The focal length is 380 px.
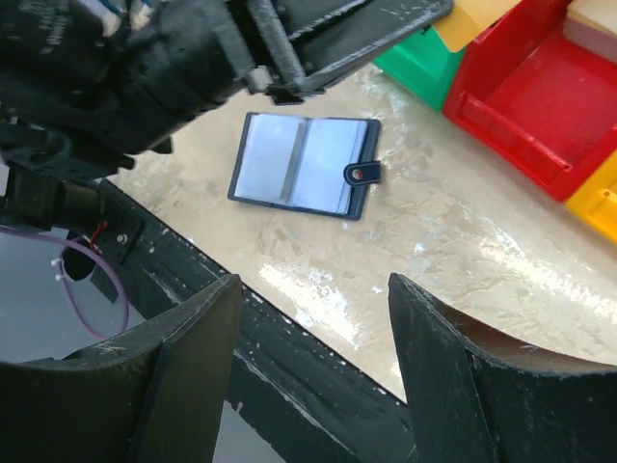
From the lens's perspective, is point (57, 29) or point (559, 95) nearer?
point (57, 29)

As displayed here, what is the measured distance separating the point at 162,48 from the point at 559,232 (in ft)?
0.991

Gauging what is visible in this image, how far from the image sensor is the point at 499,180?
1.047ft

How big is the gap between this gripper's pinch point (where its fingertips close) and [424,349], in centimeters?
5.9

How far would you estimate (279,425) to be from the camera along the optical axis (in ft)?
1.198

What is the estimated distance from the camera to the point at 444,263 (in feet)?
1.078

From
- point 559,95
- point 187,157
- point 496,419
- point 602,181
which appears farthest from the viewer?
point 187,157

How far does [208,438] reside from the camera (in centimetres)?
10.7

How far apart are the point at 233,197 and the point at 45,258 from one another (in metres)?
0.381

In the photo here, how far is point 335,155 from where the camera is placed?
0.379 metres

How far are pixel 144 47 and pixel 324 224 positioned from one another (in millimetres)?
231

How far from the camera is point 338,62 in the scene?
189 mm

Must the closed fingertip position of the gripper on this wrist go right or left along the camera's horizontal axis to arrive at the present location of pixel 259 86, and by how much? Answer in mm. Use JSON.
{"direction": "left", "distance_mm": 25}

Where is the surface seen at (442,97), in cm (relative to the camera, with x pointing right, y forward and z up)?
(10.4, 31.2, 11.5)

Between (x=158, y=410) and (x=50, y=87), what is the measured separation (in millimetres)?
186

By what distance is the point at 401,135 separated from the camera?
36.5 cm

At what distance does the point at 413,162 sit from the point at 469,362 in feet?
1.005

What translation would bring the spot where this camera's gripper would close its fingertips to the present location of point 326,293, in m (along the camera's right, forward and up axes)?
(0.011, 0.225, -0.037)

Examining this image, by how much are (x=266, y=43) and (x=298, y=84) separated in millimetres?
24

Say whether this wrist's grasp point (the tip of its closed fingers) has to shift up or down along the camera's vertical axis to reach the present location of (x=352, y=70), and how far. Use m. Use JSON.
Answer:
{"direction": "up", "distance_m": 0.106}

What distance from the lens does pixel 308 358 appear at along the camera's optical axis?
1.209 feet

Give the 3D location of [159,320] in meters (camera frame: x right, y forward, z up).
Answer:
(-0.040, 0.096, -0.021)

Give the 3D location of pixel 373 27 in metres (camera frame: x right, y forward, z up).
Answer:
(0.028, 0.183, 0.102)

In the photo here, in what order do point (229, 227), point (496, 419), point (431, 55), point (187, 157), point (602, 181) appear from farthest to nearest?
1. point (187, 157)
2. point (229, 227)
3. point (431, 55)
4. point (602, 181)
5. point (496, 419)

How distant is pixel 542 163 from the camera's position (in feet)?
0.888

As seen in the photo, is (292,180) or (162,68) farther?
(292,180)

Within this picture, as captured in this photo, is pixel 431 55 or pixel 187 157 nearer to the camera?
pixel 431 55
